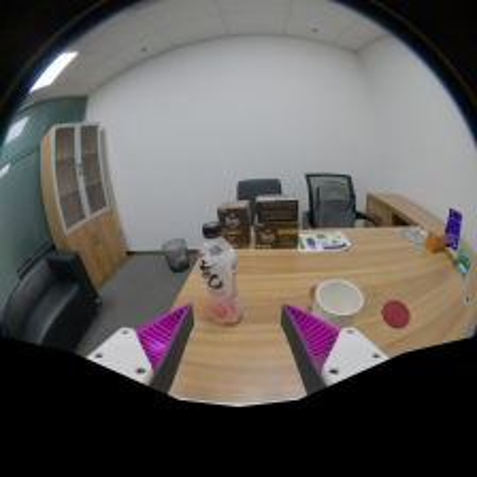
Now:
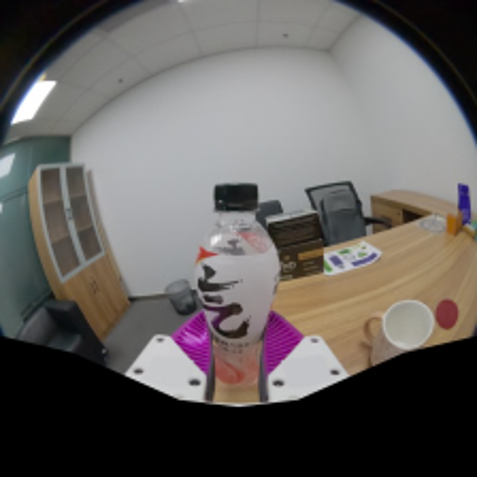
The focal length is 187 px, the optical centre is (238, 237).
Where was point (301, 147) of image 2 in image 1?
[310, 134]
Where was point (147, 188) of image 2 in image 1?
[158, 150]
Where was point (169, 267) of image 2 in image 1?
[169, 226]
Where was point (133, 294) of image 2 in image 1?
[131, 249]
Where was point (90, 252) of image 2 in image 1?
[96, 206]
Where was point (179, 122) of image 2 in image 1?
[198, 93]
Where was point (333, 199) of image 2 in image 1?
[329, 188]
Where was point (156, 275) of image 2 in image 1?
[155, 232]
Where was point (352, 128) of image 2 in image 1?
[364, 127]
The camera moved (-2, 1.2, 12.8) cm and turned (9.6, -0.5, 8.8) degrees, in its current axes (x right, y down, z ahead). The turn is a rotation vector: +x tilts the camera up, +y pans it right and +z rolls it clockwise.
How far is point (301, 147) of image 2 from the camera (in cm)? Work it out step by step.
Same point in image 1: (310, 134)
Lens distortion: too large to triangulate
Depth by eye ≈ 150.9 cm
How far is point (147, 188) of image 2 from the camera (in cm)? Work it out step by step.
Same point in image 1: (158, 150)
Lens distortion: too large to triangulate
Depth by eye ≈ 167.4 cm
